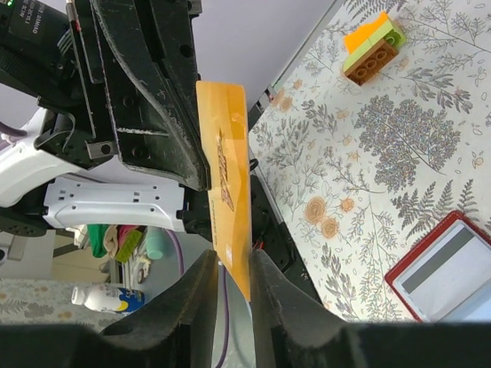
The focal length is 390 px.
Q: how far sideways is the gold card from the tool tip
A: 0.004 metres left
Q: How far into the scene is the gold card, counting from the camera?
A: 0.154 metres
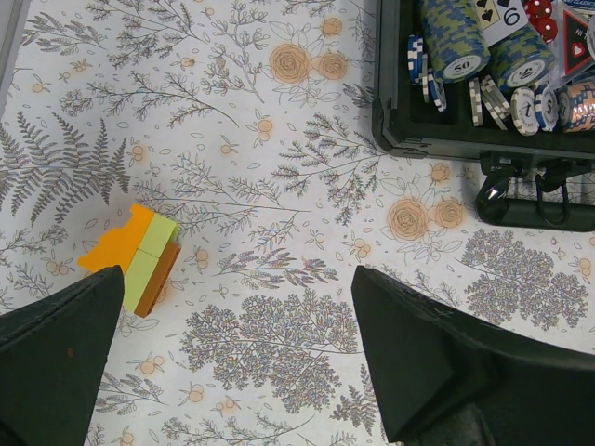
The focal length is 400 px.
Q: how far sideways is the card at (495, 27) from the tool tip
A: 0.195 metres right
Q: How far into the scene is the card at (495, 27), counting from the camera?
A: 0.308 metres
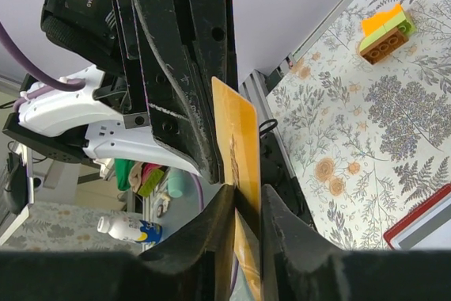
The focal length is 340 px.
Q: how far sideways is the gold card from the tool tip
A: 0.003 metres left
Q: How far into the scene is the dark red card holder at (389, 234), counting from the camera?
A: 0.426 metres
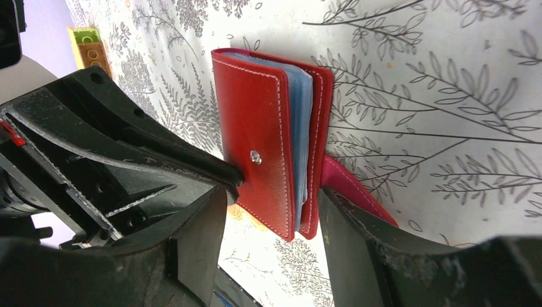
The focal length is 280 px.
Q: how far sideways is the brown toy brick from the tool tip
A: 0.264 metres left
Q: How far into the scene is the brown toy brick, counting from the camera?
A: 0.396 metres
